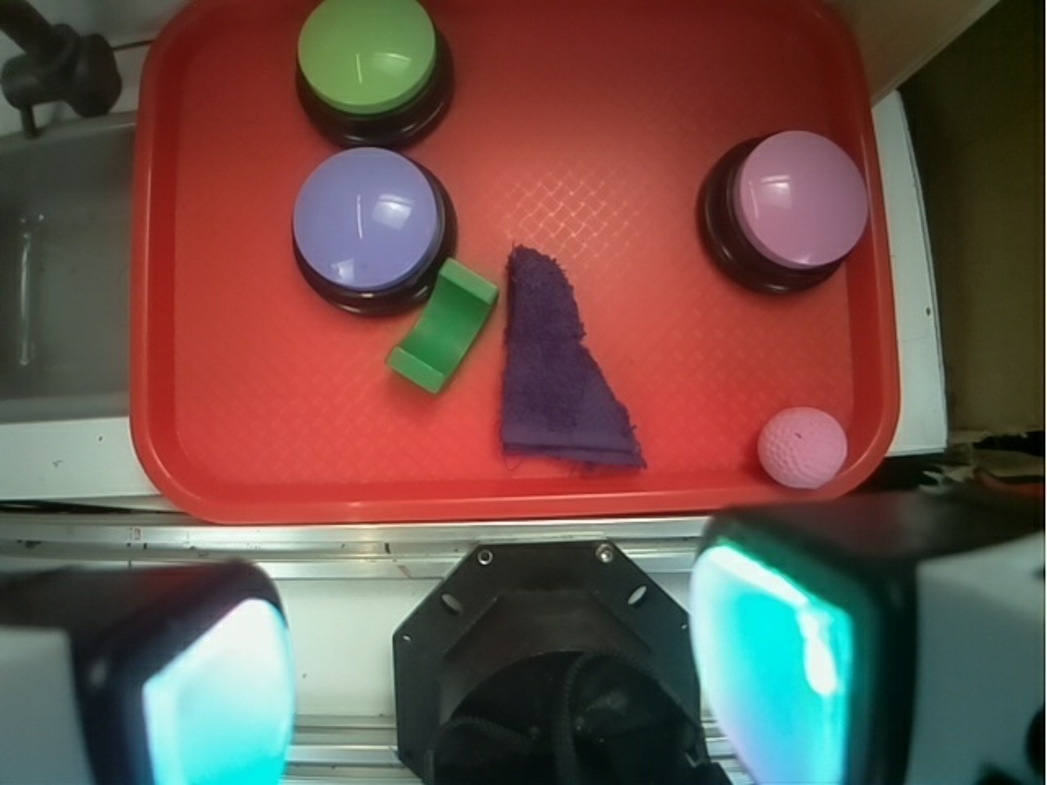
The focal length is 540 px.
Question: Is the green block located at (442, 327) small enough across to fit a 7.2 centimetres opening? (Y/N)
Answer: Y

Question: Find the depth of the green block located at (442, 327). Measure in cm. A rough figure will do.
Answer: 28 centimetres

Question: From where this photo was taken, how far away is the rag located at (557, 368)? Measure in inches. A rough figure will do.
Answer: 11 inches

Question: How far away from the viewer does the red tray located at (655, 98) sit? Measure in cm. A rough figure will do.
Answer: 30 centimetres

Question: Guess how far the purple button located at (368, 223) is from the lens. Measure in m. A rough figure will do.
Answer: 0.26 metres

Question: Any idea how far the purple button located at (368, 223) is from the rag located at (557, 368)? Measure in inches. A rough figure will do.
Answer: 5 inches

